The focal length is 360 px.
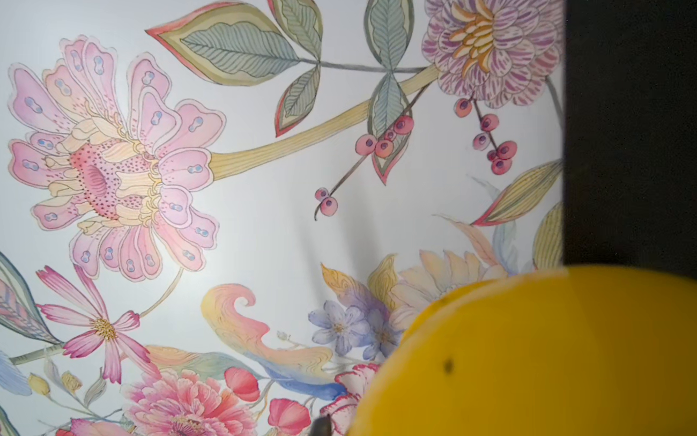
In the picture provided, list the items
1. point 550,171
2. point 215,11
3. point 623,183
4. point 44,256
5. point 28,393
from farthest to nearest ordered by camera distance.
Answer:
1. point 28,393
2. point 44,256
3. point 550,171
4. point 215,11
5. point 623,183

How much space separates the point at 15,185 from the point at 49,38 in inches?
3.84

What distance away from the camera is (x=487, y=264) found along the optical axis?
26.3 centimetres

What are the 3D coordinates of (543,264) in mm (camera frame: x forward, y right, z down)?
(259, 140, 32)

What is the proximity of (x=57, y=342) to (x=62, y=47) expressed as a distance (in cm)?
21.5

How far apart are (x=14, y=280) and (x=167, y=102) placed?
0.602ft

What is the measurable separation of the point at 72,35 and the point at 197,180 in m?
0.10

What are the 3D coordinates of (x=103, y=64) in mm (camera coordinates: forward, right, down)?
(218, -147, -86)

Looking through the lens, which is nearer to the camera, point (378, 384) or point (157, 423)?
point (378, 384)

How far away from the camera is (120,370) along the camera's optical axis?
300mm

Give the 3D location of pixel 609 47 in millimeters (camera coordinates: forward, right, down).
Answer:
(84, 59, -36)

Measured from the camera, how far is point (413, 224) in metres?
0.26

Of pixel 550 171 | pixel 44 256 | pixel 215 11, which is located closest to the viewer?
pixel 215 11

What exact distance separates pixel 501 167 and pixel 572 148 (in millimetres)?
150

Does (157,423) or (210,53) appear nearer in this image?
(210,53)

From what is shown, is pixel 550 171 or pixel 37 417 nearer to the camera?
pixel 550 171

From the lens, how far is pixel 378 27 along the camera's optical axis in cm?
21.3

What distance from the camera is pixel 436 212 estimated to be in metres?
0.25

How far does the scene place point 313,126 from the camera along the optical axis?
23.3 cm

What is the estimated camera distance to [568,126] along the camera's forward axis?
92mm

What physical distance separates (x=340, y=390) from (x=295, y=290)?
0.10 metres

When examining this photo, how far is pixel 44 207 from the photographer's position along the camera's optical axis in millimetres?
247

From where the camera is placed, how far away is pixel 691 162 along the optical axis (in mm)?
92
